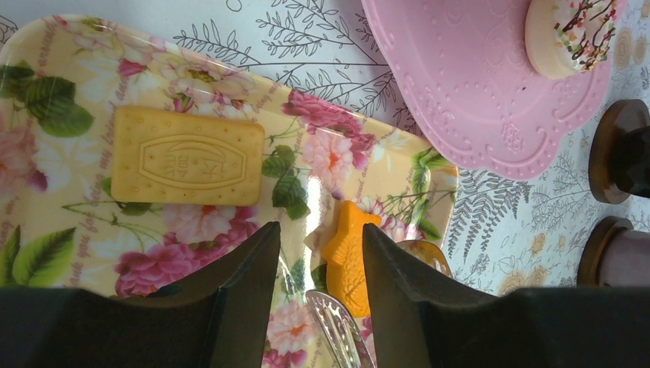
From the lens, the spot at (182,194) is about 12.9 cm away.
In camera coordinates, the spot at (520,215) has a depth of 27.7 cm.
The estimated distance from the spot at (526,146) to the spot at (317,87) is 16.9 cm.
